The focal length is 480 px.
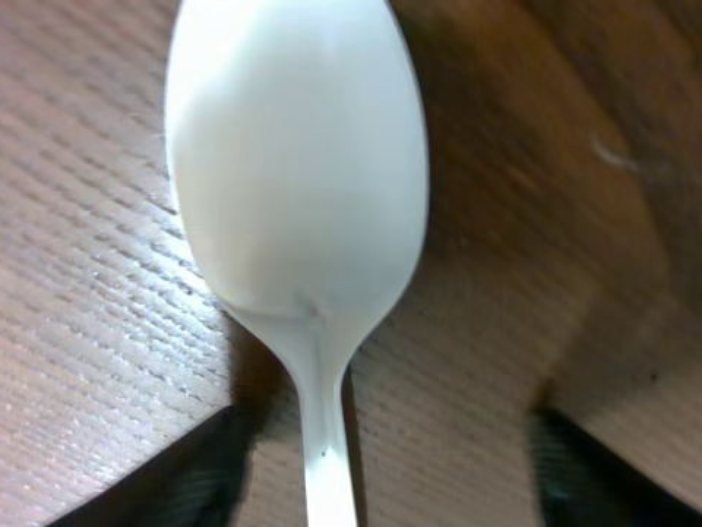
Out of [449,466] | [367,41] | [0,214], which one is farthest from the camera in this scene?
[449,466]

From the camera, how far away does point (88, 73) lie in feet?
0.227

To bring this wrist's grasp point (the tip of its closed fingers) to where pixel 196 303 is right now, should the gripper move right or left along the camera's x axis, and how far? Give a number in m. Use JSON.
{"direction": "left", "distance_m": 0.033}

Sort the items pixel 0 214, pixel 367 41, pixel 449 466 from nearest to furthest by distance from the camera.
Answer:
pixel 367 41 → pixel 0 214 → pixel 449 466

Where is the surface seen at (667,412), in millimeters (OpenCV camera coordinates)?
(64, 30, 91)

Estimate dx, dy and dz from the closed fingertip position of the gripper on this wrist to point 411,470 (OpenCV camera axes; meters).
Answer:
(0.008, 0.012, 0.009)

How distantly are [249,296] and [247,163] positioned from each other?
2.2cm

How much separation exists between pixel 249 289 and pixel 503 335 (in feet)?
0.150

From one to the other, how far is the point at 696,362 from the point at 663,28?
0.061 metres

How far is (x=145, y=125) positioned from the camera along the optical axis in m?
0.072

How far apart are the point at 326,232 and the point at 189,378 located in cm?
4.5

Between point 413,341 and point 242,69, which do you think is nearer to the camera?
point 242,69

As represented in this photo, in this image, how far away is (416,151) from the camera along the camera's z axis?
2.60 inches

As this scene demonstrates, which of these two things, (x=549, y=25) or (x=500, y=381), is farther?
(x=500, y=381)

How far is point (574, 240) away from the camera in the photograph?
0.248ft

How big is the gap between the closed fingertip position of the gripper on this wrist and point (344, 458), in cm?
1.1

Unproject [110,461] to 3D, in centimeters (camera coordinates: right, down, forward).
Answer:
(-5.3, 4.4, 10.9)

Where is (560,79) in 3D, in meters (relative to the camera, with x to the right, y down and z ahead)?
(0.029, -0.026, 0.064)

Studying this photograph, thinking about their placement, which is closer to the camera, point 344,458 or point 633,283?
point 633,283

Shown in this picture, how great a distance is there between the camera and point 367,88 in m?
0.062

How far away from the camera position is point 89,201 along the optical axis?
0.079m

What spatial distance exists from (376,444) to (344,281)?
4.4cm

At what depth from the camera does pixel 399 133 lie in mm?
65

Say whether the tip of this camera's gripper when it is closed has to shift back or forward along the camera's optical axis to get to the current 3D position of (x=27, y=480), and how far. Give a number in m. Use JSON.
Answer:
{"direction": "forward", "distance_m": 0.019}

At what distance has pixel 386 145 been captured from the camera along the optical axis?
66 mm

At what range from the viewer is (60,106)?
7.2 cm
